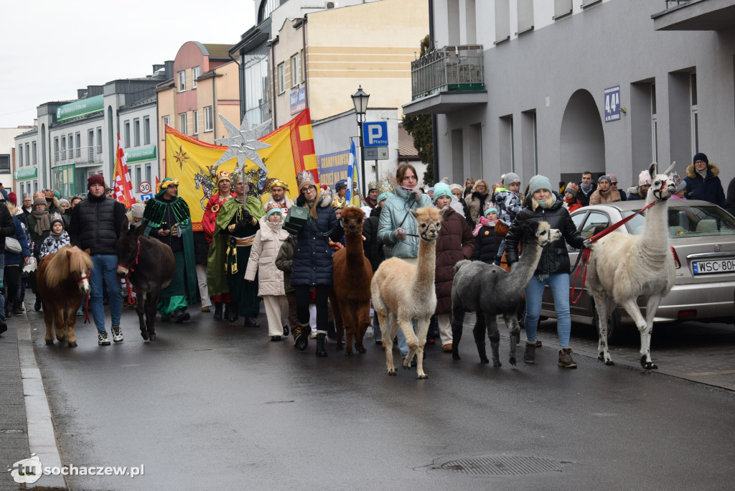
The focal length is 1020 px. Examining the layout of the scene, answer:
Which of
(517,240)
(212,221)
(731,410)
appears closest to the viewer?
(731,410)

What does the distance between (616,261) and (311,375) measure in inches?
136

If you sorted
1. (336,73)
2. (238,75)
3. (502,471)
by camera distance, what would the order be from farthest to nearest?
(238,75) → (336,73) → (502,471)

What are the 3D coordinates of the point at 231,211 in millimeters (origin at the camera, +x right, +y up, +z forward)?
(-2172, 544, 16234)

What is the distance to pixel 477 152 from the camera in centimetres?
3011

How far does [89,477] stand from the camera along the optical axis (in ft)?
22.2

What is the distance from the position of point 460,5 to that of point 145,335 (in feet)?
59.9

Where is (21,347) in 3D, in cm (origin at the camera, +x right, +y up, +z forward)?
(-456, -135, 1341)

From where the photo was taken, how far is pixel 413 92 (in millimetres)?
30656

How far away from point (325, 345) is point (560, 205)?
361 cm

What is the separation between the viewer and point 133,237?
46.0 ft

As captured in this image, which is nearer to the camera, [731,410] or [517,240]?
[731,410]

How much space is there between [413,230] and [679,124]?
9238 millimetres

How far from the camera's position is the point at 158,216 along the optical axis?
646 inches

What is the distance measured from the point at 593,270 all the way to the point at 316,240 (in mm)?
3384

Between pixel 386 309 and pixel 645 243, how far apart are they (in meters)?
2.82

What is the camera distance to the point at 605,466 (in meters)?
6.65

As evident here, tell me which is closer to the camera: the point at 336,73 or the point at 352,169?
the point at 352,169

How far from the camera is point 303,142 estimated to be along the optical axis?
2027cm

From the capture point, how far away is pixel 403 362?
11.2m

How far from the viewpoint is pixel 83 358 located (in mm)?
12555

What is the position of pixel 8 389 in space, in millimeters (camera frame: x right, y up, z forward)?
(-3414, -1368, 9664)

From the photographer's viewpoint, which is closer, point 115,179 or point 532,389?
point 532,389
